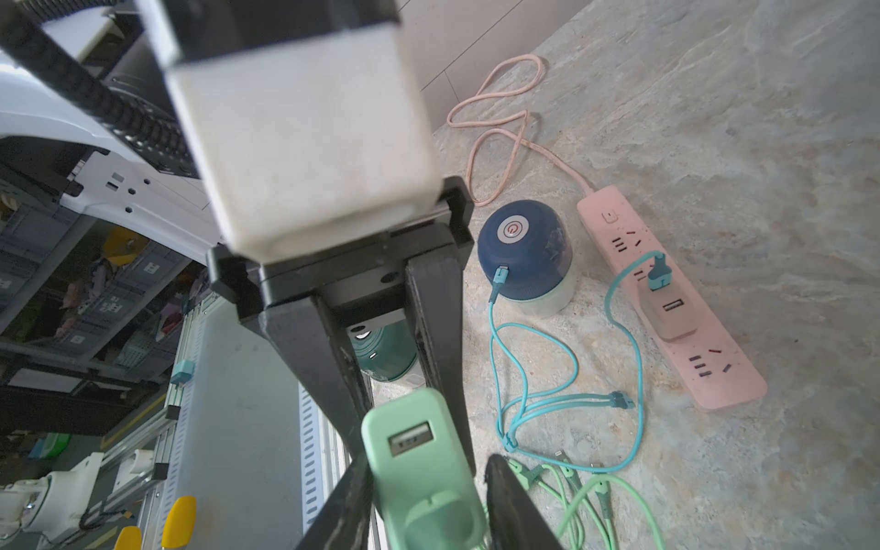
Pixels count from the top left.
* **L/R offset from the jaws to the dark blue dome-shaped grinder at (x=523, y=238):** Right 8.7 cm.
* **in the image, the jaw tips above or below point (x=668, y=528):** Above.
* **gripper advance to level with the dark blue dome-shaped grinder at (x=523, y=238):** 21.2 cm.
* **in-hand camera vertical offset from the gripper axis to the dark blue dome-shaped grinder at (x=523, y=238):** Up 0.2 cm.
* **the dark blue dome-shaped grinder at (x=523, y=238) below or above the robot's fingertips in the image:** Above.
